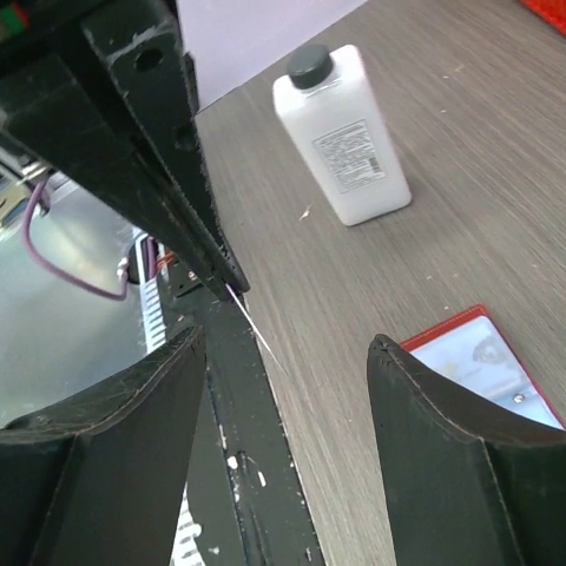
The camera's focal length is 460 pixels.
| the white bottle located at (323, 100) width across (mm) | 72 |
| the white bottle located at (323, 100) camera range (mm) | 350 |
